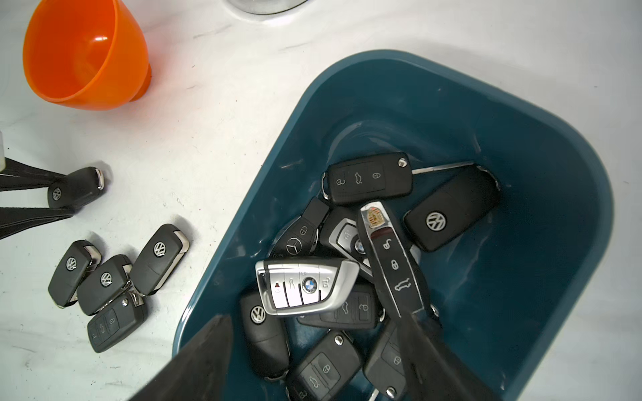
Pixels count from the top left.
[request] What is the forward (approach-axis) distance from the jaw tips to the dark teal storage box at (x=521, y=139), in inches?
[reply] Around 2.6 inches.
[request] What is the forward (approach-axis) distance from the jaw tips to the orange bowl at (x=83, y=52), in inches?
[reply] Around 8.4 inches.
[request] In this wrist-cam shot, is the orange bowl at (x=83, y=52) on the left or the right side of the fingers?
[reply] Left.
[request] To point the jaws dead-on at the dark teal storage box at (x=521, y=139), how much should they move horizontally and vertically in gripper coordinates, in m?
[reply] Right by 0.117 metres; up by 0.060 metres.
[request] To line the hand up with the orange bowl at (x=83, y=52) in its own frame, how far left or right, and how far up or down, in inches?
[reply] Left by 9.6 inches; up by 4.5 inches.
